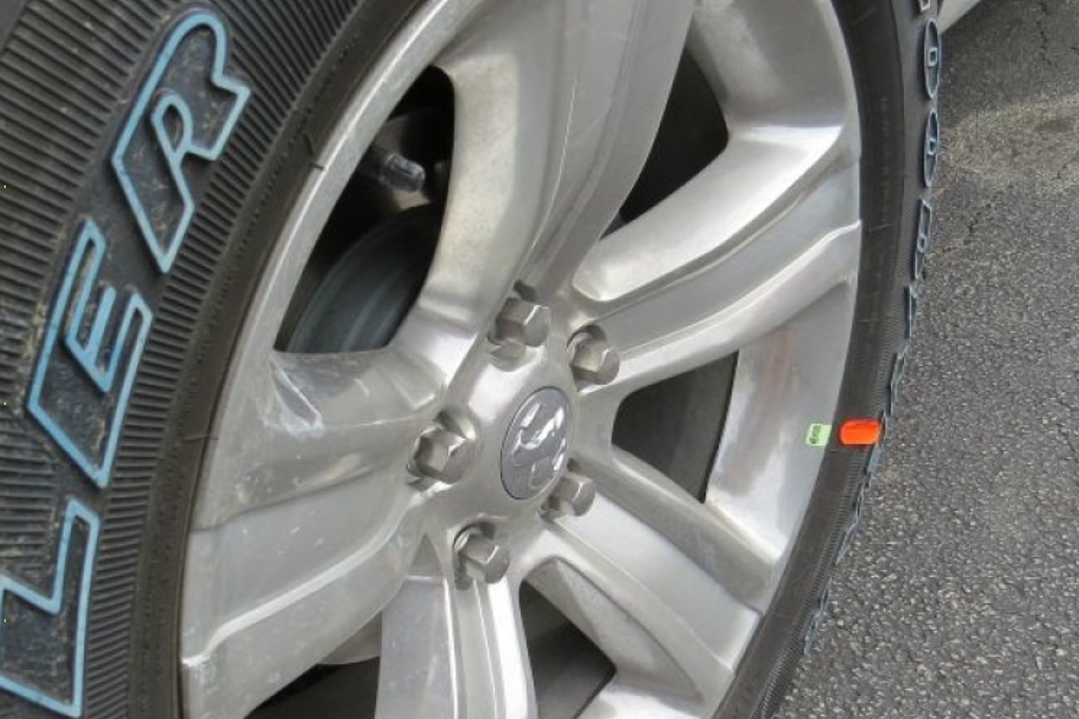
how long is the thing, the center cap @ (537, 444)
Use inches. Just the number. 2.3
Estimate the distance between the camera and the center cap @ (537, 444). Use inches. Just the number. 43.6
